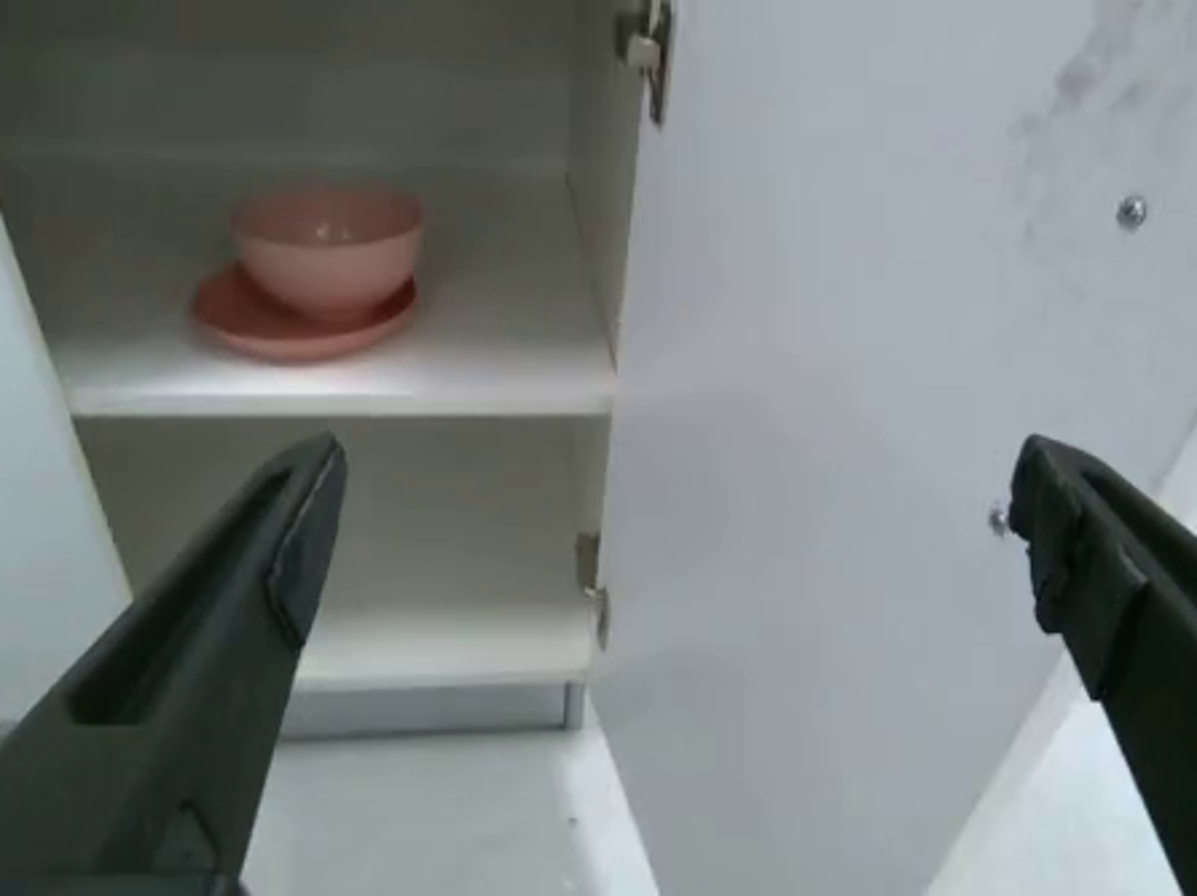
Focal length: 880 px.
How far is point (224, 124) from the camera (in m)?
0.885
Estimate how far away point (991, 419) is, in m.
0.262
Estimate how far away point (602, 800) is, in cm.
78.9
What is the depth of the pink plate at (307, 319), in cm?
62.7
